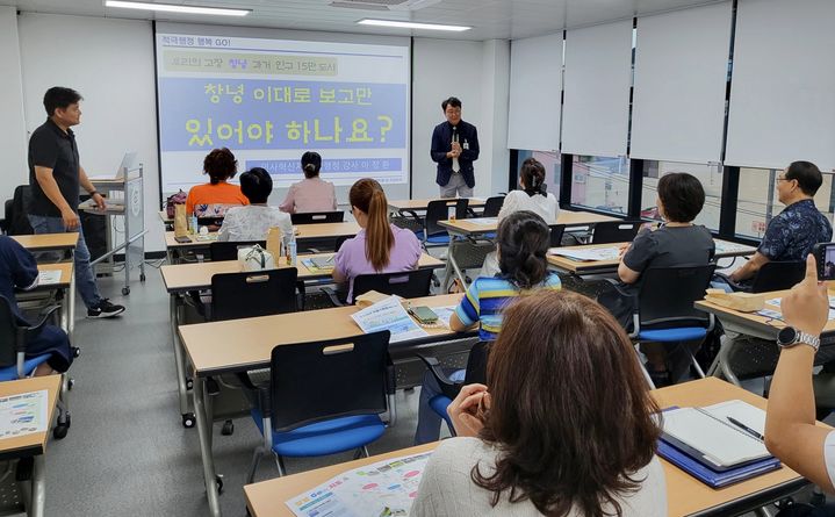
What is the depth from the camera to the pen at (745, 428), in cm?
180.4
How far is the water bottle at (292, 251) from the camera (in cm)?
395.7
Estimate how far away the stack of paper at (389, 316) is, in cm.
284.2
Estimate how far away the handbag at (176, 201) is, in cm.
561.3
